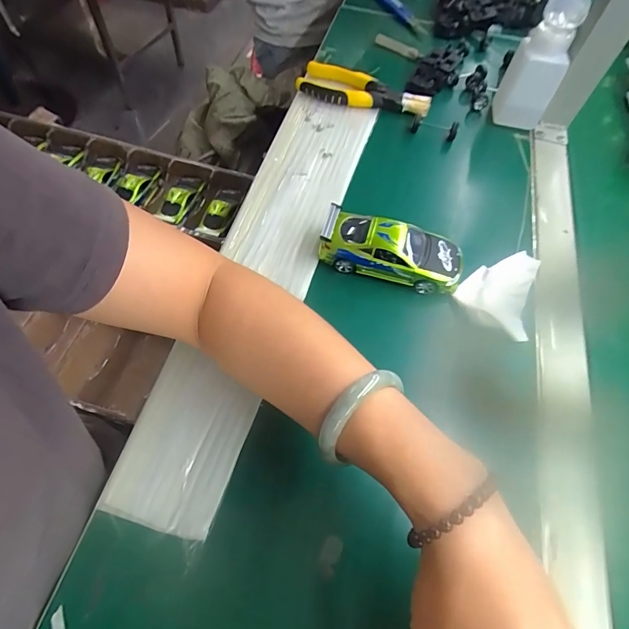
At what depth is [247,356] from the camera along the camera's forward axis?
0.26m

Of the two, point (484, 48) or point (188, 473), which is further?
point (484, 48)

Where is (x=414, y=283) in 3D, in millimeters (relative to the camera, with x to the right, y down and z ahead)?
(91, -29, 362)

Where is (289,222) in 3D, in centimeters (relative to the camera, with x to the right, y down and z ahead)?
(-2.5, -9.5, 40.7)

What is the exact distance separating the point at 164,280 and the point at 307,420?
0.13 metres

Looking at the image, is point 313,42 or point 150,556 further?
point 313,42

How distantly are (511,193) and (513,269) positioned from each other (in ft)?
0.62

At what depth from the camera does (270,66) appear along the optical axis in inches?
38.12

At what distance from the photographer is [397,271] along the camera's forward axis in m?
0.36

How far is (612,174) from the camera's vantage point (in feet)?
1.74

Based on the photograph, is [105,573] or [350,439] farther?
[105,573]

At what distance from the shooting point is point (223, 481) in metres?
0.28

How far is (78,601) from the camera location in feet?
0.80

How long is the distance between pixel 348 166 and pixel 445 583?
416 millimetres

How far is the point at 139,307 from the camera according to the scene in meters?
0.25

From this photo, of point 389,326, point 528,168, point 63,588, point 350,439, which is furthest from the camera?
point 528,168

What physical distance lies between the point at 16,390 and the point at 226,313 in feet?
0.39

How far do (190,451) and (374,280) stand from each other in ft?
0.70

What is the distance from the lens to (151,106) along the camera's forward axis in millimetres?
1561

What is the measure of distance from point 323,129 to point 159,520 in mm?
433

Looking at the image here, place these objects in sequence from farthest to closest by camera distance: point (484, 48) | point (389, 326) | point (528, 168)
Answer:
point (484, 48) → point (528, 168) → point (389, 326)

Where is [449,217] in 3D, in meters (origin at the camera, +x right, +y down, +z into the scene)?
(0.199, -0.143, 0.585)

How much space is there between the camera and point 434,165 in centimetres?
52.2
